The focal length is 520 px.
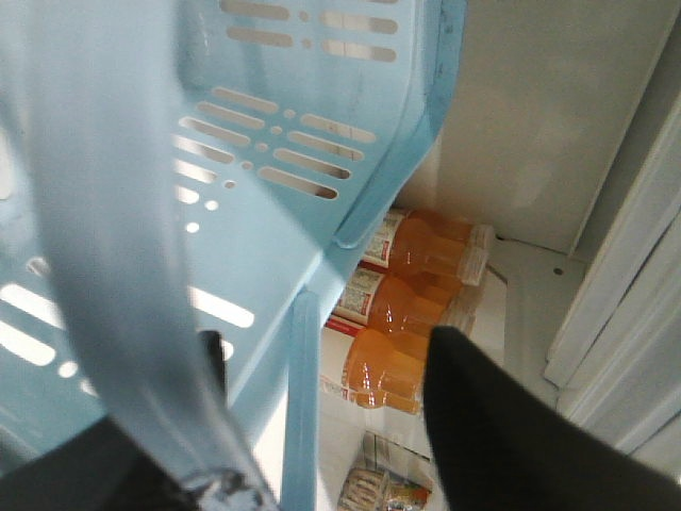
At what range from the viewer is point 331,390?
0.528 m

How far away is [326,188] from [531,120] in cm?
31.0

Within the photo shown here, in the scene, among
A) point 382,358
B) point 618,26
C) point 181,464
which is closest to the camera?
point 181,464

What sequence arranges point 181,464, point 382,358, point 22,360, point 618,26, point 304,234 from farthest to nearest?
1. point 382,358
2. point 618,26
3. point 304,234
4. point 22,360
5. point 181,464

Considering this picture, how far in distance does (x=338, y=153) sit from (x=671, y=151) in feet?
0.564

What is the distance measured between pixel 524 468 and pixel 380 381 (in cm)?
46.2

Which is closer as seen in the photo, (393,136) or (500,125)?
(393,136)

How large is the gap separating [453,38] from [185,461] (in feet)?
0.870

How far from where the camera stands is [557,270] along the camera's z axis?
22.91 inches

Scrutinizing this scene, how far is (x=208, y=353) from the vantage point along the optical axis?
0.335 feet

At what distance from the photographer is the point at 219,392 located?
0.105m

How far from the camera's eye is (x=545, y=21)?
0.434 metres

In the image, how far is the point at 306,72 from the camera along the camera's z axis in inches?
12.58

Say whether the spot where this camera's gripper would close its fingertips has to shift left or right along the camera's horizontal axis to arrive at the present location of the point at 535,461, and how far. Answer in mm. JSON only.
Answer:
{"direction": "right", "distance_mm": 27}

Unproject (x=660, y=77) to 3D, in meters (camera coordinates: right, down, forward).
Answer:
(0.251, -0.119, 0.399)

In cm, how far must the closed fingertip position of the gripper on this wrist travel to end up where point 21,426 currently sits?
14.0

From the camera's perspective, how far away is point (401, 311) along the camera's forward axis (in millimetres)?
544

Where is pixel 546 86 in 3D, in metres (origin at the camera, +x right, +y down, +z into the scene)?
(0.196, -0.133, 0.475)

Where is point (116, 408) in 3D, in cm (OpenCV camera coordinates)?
(-3.3, 2.7, 8.2)

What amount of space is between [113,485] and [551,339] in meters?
0.524

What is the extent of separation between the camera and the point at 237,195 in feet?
0.900

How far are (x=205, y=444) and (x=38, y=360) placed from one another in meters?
0.149

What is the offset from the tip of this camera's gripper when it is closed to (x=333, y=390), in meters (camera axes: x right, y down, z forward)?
(0.005, 0.127, 0.410)

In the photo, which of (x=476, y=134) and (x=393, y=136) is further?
(x=476, y=134)

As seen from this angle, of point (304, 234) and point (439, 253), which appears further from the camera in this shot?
point (439, 253)

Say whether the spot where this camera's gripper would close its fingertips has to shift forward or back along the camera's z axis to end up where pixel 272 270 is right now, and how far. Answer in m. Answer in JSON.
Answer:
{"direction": "forward", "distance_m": 0.125}

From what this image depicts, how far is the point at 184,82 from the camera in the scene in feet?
1.096
